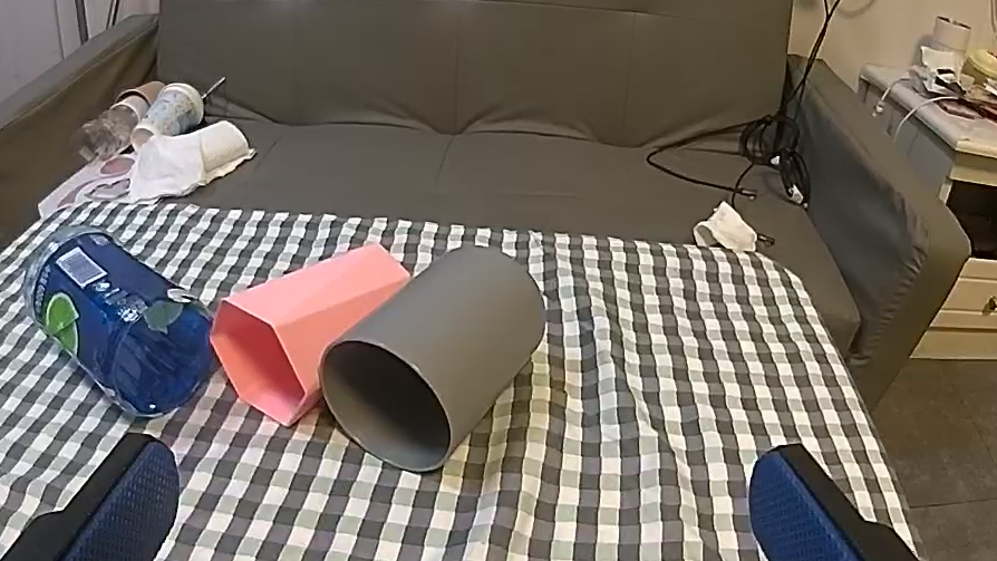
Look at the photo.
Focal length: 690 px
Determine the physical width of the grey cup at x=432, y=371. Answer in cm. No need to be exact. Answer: 7
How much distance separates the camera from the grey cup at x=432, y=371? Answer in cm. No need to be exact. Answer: 27
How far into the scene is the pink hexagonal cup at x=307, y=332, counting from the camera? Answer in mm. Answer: 305
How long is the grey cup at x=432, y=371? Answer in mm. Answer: 118
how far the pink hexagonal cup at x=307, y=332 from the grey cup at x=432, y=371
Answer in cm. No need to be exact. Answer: 7
